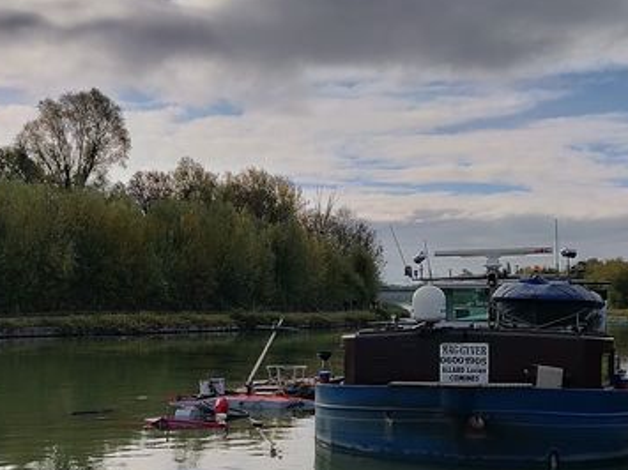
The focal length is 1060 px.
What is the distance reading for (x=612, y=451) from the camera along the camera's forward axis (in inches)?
712

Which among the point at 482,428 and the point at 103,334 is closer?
the point at 482,428

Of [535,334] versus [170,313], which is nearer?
[535,334]

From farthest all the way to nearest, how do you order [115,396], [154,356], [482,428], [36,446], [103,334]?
[103,334] → [154,356] → [115,396] → [36,446] → [482,428]

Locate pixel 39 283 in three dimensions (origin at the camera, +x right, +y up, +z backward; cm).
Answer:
(-1826, -324, -7018)

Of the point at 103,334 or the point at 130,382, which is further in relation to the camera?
the point at 103,334

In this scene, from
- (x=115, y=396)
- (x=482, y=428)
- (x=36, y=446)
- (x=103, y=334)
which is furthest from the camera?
(x=103, y=334)

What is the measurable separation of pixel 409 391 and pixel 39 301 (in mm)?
56570

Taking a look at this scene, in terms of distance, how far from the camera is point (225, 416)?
24.3 meters

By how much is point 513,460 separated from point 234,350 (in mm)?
35834

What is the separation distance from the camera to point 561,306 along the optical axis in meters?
20.3

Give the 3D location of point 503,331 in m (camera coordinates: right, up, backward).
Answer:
(3.25, -1.66, -18.37)

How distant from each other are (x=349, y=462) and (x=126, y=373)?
65.2 ft

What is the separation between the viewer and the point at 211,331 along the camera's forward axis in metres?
74.4

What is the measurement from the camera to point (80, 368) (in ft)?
128

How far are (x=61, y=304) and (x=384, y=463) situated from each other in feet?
188

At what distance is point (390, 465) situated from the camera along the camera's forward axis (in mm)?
18028

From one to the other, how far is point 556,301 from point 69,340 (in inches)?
1758

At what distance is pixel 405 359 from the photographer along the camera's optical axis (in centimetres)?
1871

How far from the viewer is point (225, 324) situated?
7688cm

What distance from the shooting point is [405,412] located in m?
17.9

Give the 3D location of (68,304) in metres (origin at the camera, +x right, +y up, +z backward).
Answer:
(-17.03, -4.84, -73.04)

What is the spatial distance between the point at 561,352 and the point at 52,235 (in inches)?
2261
